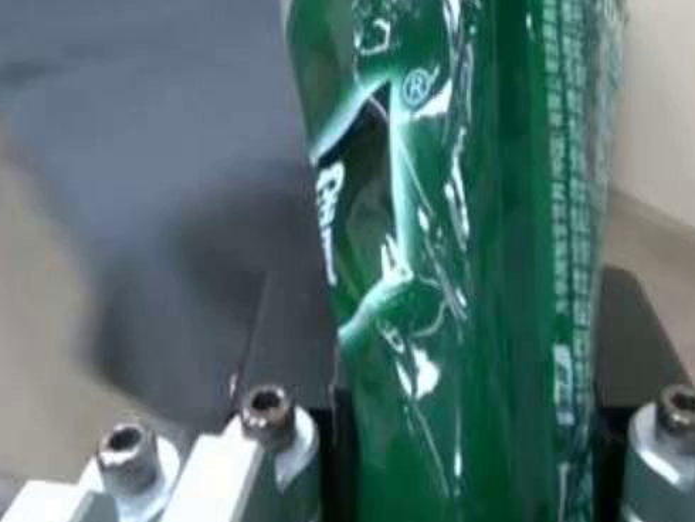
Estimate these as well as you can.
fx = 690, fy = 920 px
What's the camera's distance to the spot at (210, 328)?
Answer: That's 55.1 centimeters.
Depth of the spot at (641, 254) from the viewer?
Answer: Approximately 93.5 centimeters.
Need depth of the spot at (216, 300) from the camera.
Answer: I'd say 53.9 centimeters.
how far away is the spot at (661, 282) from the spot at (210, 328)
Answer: Best guess: 61.4 centimeters.
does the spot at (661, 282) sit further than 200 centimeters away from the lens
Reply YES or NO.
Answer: NO
